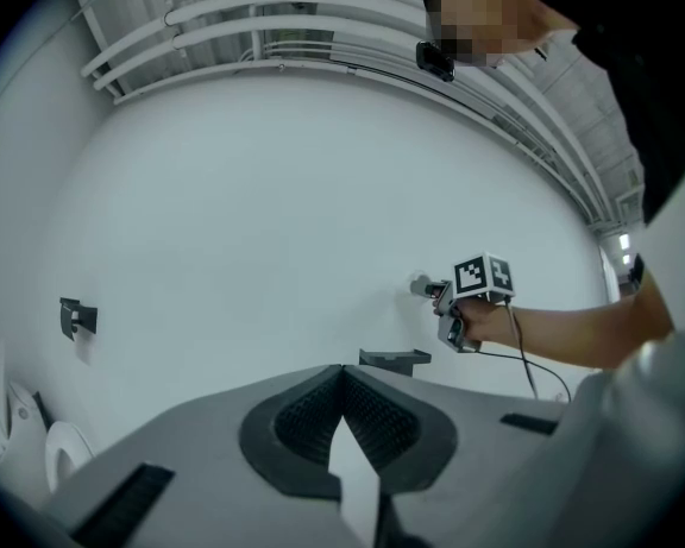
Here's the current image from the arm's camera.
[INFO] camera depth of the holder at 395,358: 15.8 inches.
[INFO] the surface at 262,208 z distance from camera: 19.7 inches.
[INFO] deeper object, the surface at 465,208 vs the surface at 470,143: The surface at 470,143.
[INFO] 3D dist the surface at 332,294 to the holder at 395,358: 9.0 inches.
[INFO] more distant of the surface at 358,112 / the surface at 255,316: The surface at 358,112.
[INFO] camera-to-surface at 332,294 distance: 18.9 inches.
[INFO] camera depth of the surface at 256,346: 16.4 inches.
